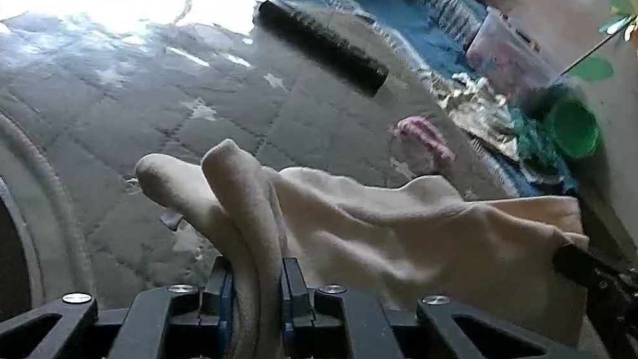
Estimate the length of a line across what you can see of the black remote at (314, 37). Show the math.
True size: about 16.7 cm
Edges: (260, 3), (384, 81)
Size in pixels = sqrt((384 - 260)^2 + (81 - 3)^2) = 146 px
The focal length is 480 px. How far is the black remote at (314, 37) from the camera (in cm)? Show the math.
Depth = focal length * true size / size in pixels = 480 * 16.7 / 146 = 54.9 cm
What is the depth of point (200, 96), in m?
0.38
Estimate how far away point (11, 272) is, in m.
0.21
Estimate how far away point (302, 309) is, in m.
0.11
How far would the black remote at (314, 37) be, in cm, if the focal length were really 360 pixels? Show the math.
Depth = focal length * true size / size in pixels = 360 * 16.7 / 146 = 41.2 cm
